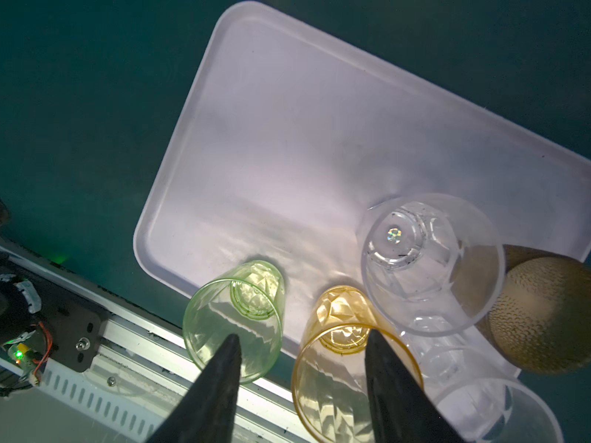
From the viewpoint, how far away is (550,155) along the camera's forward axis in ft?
0.704

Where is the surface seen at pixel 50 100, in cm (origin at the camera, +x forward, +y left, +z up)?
(26.6, 26.9, 12.4)

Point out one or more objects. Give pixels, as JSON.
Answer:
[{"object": "brown dimpled glass", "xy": [552, 319]}]

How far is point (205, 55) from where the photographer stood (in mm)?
229

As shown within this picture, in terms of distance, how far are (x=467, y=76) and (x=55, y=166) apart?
0.432 metres

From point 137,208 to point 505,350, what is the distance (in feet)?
1.105

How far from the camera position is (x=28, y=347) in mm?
297

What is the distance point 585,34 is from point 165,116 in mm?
395

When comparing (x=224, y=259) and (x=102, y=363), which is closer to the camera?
(x=224, y=259)

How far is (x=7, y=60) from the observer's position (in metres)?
0.266

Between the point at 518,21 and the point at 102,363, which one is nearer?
the point at 518,21

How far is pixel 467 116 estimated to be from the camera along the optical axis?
8.59 inches

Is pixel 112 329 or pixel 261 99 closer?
pixel 261 99

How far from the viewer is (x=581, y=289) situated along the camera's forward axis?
0.528 feet

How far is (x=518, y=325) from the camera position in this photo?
16.6 cm

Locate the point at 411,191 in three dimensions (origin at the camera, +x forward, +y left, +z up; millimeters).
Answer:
(233, -110, 28)

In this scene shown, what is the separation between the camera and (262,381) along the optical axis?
279 millimetres

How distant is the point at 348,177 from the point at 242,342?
0.531ft
